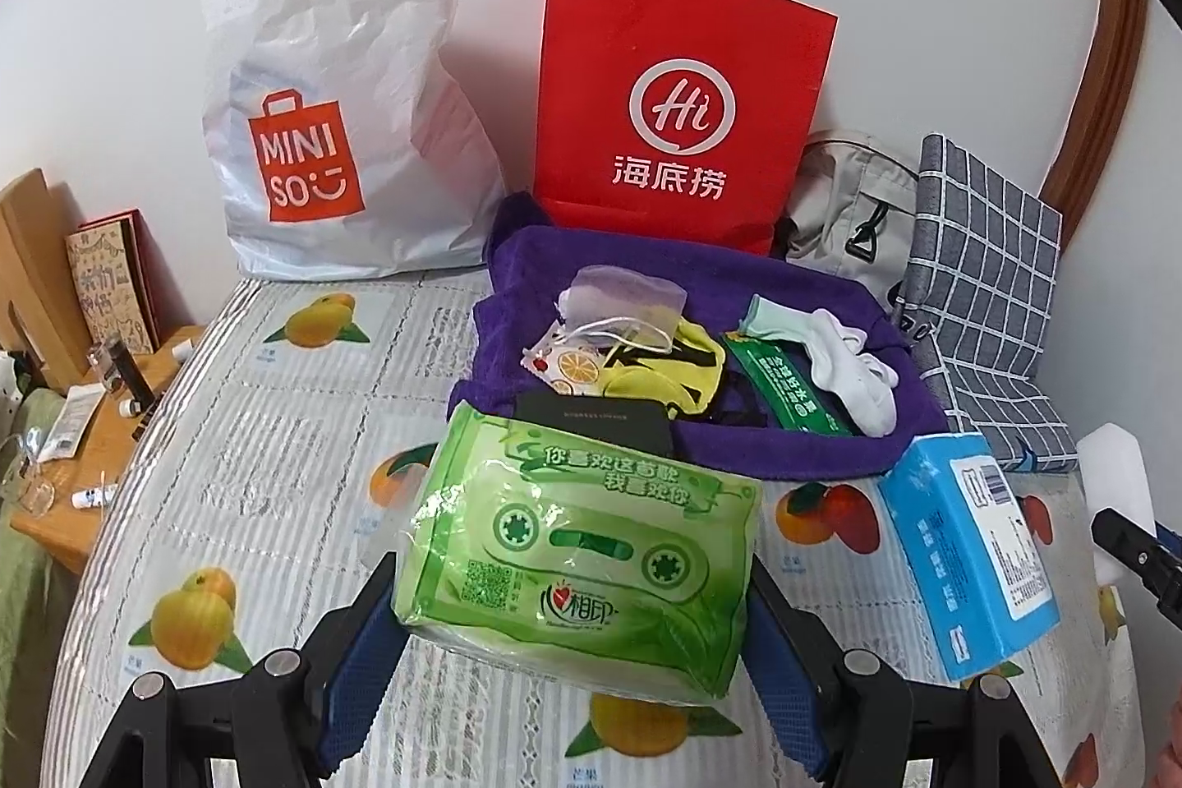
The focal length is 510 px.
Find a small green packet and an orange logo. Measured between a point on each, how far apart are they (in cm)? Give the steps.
Small green packet: at (595, 564), depth ≈ 9.8 cm
Orange logo: at (302, 153), depth ≈ 26.9 cm
Difference across the image ≈ 28.4 cm
Depth difference = 26.9 - 9.8 = 17.1 cm
Straight-line distance = √(difference across the image² + depth difference²) = √(28.4² + 17.1²) = 33.2 cm
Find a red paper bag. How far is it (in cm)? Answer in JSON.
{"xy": [677, 86], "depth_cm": 31.9}
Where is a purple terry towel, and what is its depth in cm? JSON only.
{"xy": [535, 257], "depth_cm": 38.4}
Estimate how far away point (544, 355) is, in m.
0.329
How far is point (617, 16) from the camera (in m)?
0.278
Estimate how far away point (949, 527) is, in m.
0.241
